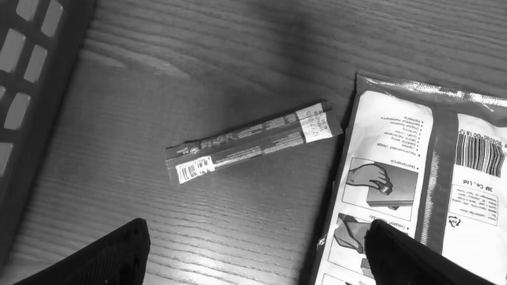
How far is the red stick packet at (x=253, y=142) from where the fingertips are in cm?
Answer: About 13.7 centimetres
